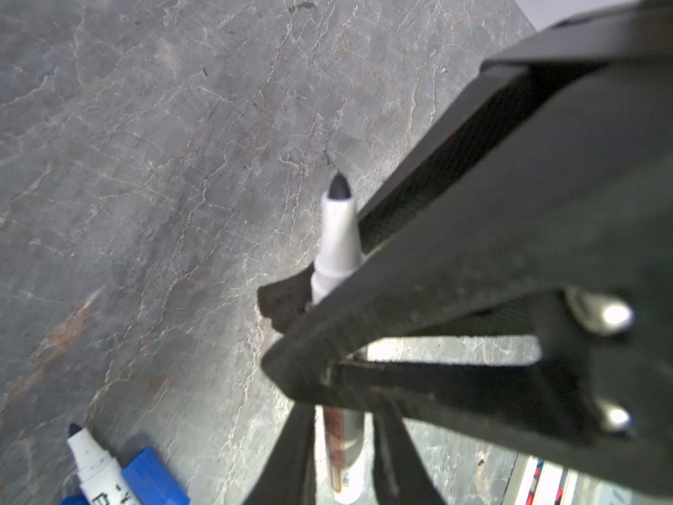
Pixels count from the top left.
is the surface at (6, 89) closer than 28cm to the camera yes
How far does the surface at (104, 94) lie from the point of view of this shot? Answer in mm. Depth: 167mm.
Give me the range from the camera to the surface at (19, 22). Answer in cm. 15.8cm, roughly.
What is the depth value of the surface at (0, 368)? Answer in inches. Estimated at 5.2in.
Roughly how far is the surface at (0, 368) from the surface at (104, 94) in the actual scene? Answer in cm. Approximately 14.2cm.
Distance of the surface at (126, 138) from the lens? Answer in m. About 0.167m.
